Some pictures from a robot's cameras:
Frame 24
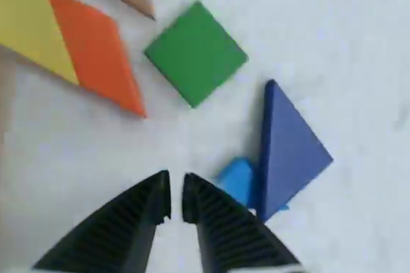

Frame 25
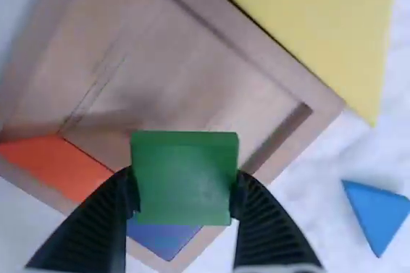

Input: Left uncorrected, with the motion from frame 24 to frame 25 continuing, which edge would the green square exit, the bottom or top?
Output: Bottom.
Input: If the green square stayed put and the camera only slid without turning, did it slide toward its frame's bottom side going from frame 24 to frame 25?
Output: No.
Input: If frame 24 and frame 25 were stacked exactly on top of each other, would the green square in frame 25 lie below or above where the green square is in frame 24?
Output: Below.
